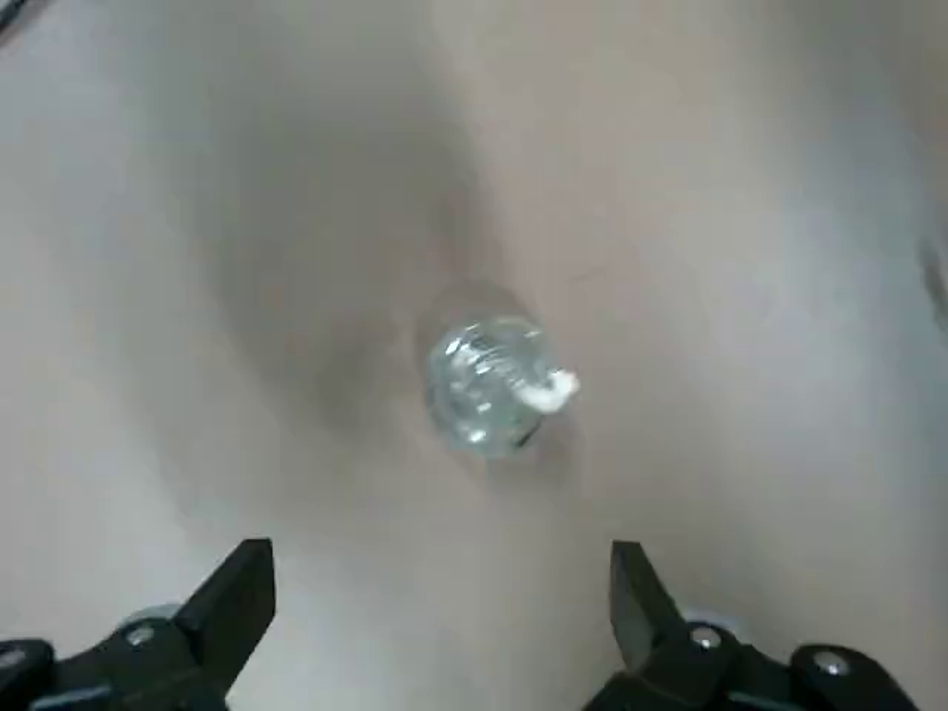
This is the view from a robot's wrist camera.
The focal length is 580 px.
The lateral shift required before the jaws line up with the alcohol lamp located at (485,385) is 1.0 cm right.
In the gripper frame, the vertical correction needed to align with the alcohol lamp located at (485,385) is 1.1 cm up.
The approach-axis offset between the TCP and the alcohol lamp located at (485,385) is 20.5 cm.
